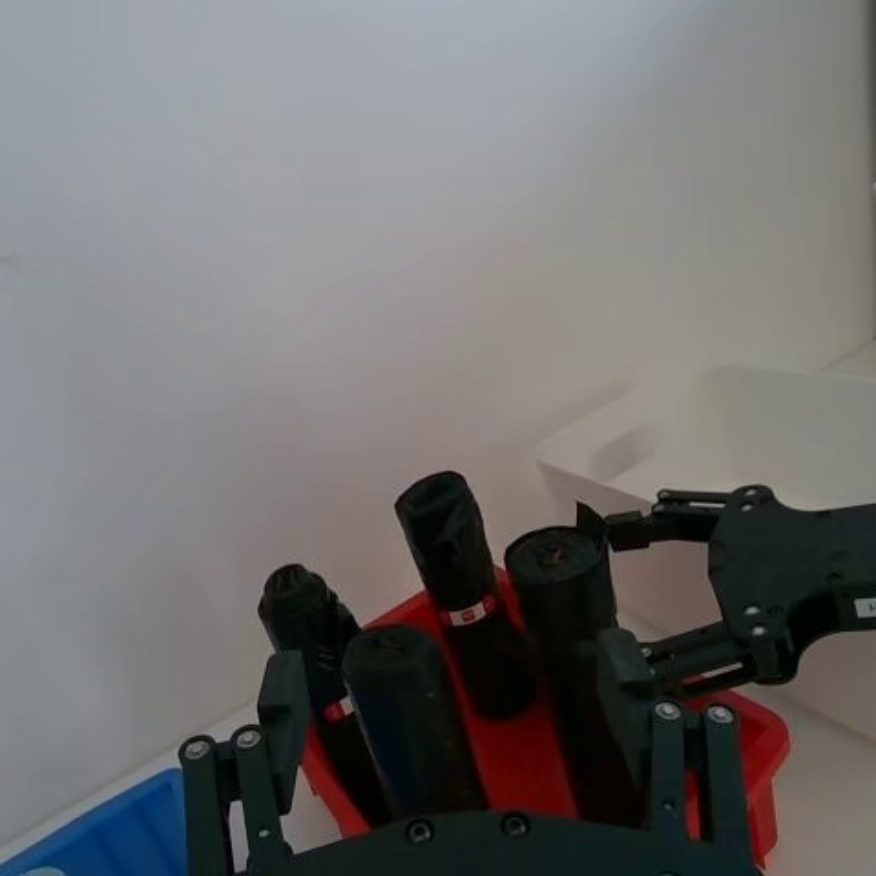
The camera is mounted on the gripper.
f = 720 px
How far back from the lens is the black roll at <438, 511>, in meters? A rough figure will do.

0.39

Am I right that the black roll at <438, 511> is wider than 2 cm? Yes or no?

yes

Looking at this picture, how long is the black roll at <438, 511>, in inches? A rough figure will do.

6

